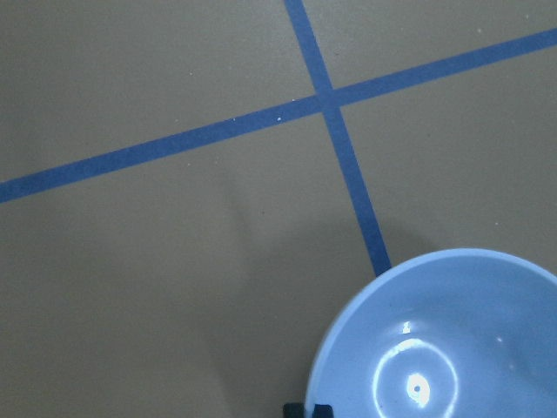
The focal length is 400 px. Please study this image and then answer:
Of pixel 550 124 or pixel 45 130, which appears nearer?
pixel 45 130

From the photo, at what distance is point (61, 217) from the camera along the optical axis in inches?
7.81

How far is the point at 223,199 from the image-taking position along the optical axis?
206mm

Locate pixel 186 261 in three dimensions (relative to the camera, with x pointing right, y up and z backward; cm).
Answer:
(-4.6, -2.5, -20.1)

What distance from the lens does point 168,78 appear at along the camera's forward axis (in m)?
0.209

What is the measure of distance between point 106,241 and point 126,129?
2.25 inches

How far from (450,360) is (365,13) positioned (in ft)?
0.613

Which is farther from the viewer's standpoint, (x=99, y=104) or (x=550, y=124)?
(x=550, y=124)

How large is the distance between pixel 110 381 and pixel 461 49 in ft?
0.832

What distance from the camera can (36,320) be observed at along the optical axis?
0.633ft

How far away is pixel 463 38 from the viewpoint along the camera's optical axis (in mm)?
226

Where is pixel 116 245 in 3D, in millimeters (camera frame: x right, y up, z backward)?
(-80, -17, -199)

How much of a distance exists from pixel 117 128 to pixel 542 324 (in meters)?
0.218

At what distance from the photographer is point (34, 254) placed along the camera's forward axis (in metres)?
0.196

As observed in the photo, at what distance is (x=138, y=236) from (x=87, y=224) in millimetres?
26

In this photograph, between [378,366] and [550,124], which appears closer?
[378,366]

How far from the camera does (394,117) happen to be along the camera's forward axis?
218 mm

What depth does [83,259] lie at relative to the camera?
19.7 centimetres

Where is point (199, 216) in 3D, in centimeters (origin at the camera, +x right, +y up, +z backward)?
(-4.0, -0.3, -20.4)

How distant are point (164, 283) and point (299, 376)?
0.269 ft

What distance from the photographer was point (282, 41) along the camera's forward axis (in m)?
0.216
